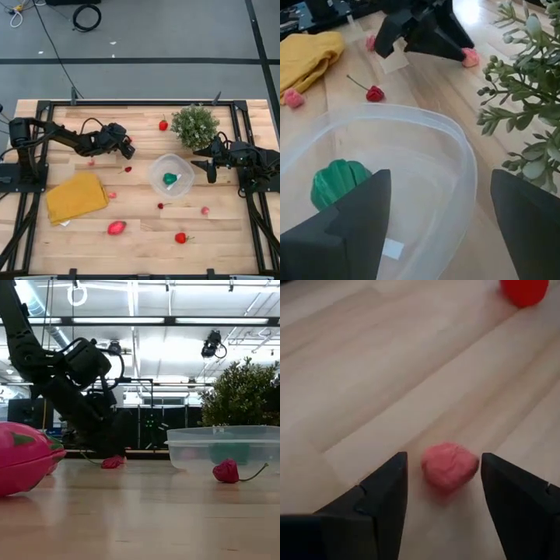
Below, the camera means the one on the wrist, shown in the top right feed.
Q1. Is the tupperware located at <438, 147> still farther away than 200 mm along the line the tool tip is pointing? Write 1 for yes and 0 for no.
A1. 0

